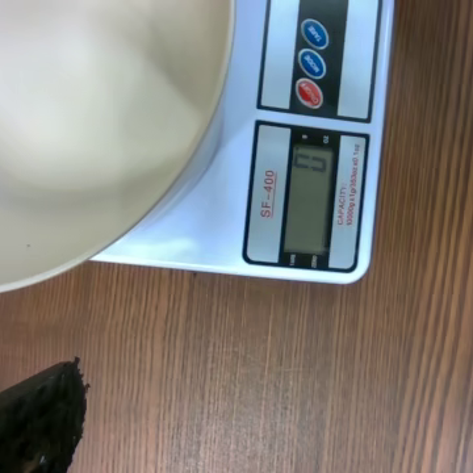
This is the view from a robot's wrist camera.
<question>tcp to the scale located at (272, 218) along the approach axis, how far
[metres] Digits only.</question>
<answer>0.115</answer>
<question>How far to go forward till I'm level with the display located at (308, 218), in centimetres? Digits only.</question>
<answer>11.7</answer>
